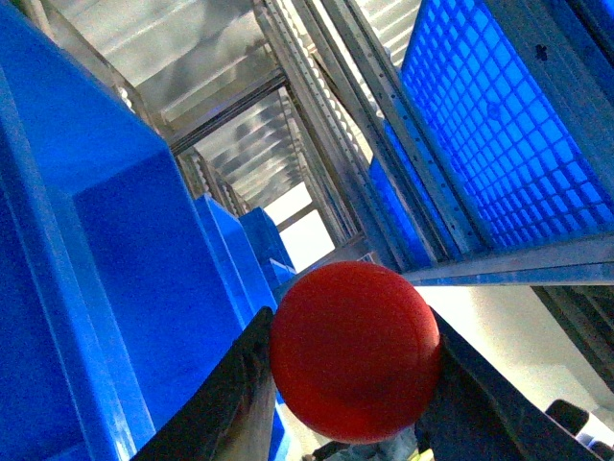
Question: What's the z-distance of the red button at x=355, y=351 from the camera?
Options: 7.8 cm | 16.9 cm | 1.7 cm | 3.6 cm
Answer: 7.8 cm

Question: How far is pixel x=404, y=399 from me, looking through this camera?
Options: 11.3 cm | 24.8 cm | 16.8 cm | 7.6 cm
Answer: 7.6 cm

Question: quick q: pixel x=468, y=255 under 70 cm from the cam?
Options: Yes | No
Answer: Yes

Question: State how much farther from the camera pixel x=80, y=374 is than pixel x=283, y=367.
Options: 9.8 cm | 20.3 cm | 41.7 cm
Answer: 9.8 cm

